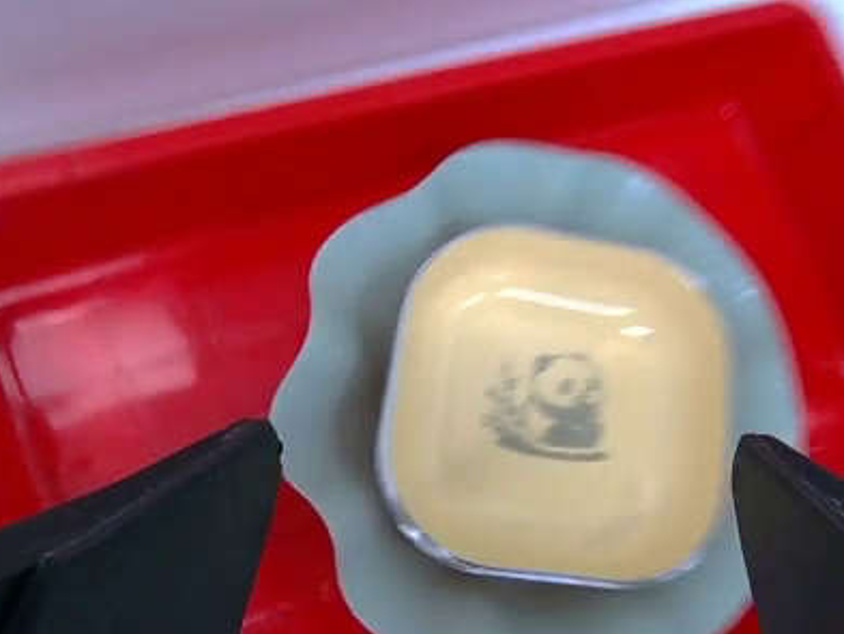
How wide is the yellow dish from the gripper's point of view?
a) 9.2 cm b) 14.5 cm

b

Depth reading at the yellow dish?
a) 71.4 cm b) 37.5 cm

b

